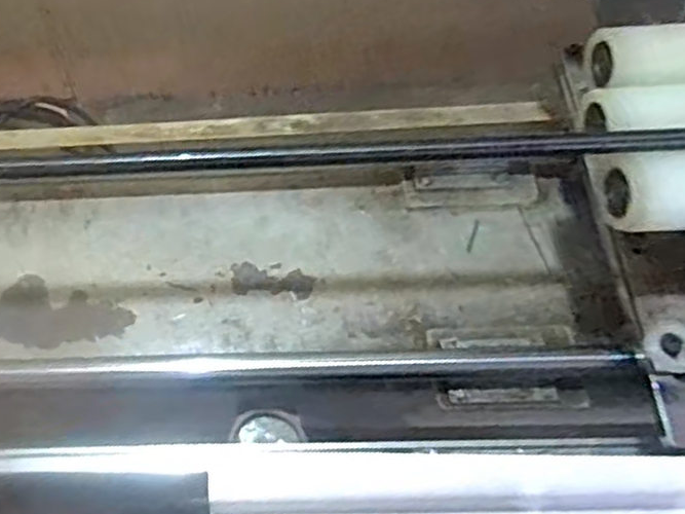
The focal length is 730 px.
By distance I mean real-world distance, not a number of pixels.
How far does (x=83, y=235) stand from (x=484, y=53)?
996mm

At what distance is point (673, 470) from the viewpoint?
25.32 inches

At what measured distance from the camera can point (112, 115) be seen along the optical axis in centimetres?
165.2

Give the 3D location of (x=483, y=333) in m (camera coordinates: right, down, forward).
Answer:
(0.131, 0.073, 0.795)

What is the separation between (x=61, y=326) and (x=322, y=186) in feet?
1.113

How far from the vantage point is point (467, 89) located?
1.587 meters

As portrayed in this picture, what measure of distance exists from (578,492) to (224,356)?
33.1cm

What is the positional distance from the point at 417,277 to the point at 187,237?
0.831 feet

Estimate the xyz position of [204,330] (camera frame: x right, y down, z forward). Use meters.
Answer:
(-0.149, 0.078, 0.769)

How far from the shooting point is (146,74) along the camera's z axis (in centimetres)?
160.2

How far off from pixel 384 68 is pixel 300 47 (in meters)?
0.188

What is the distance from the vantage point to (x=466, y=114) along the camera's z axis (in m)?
0.895

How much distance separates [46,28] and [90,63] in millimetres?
133

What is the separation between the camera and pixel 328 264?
812 millimetres

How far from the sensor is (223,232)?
0.818 m

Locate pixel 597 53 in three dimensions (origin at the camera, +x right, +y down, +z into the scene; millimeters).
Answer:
(206, -175, 670)

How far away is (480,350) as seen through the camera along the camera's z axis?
77.8cm

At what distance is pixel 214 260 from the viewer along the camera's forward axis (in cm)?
79.7
